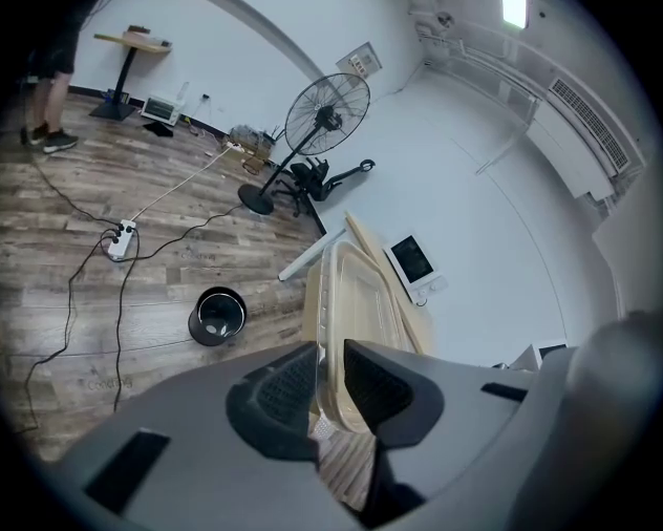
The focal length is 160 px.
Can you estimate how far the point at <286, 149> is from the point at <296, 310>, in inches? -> 96 inches
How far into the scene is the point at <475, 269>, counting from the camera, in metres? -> 1.38 metres
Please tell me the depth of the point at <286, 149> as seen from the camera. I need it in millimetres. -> 2194 millimetres
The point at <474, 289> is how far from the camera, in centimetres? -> 138 centimetres
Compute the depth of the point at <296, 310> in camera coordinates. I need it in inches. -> 50 inches
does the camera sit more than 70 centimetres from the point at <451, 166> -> yep
